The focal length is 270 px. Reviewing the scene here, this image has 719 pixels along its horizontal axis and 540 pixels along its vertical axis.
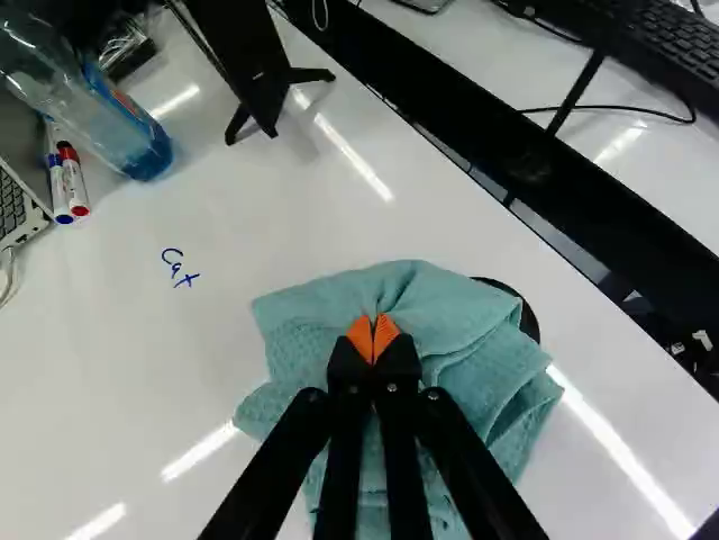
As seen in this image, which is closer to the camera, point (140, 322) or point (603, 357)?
point (603, 357)

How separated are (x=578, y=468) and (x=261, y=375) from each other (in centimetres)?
24.3

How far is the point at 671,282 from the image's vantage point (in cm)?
21.5

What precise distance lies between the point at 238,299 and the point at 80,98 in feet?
0.76

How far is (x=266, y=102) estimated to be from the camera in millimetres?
240

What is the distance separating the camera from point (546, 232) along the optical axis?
0.808 ft

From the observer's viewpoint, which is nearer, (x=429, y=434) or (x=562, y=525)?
(x=429, y=434)

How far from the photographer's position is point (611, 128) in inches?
9.69

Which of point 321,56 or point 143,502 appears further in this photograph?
point 321,56

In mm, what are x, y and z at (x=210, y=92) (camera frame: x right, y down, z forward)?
(-215, -254, 355)

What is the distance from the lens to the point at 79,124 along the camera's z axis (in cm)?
24.1

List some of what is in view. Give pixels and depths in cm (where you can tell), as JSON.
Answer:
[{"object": "bottle", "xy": [130, 135], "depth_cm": 27.4}, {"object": "black disc", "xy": [525, 316]}, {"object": "white table", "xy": [124, 370], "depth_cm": 24.6}, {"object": "monitor stand", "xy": [264, 96], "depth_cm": 23.6}, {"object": "towel", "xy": [325, 305], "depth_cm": 20.9}]

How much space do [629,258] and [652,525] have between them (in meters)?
0.19

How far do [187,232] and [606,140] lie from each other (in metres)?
0.43

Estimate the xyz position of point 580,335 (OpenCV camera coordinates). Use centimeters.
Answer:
(16.1, 4.2, 20.3)

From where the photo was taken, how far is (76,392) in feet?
0.80

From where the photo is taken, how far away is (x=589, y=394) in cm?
18.9

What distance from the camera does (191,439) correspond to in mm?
219
